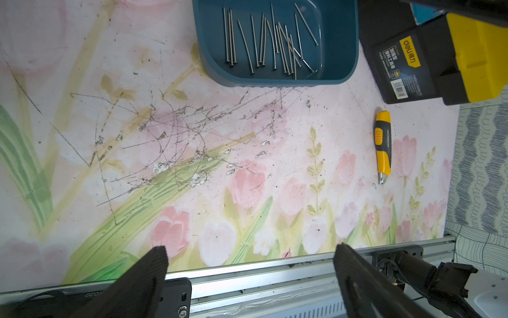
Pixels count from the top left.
[request] How far does the TCP still need to travel forward to reach the level of the thin grey nail located at x=316, y=41?
[reply] 12.2 in
[request] in gripper frame, up/down to the thin grey nail located at x=316, y=41?
[reply] up by 4.5 in
[request] Estimate how far the thin grey nail located at x=316, y=41 sits to the left or right of the gripper tips.
[reply] right by 4.7 in
